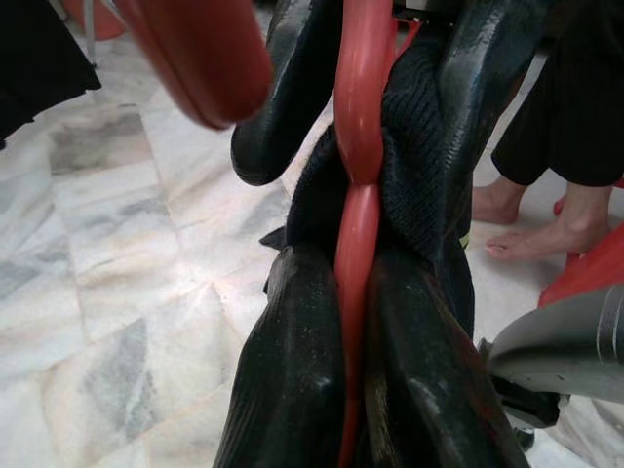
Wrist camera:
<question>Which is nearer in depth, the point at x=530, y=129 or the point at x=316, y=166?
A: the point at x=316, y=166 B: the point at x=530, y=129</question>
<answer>A</answer>
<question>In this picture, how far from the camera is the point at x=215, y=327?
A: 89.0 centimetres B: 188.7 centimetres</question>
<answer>A</answer>
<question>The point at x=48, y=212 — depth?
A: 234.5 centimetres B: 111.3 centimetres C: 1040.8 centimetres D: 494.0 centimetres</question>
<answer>B</answer>
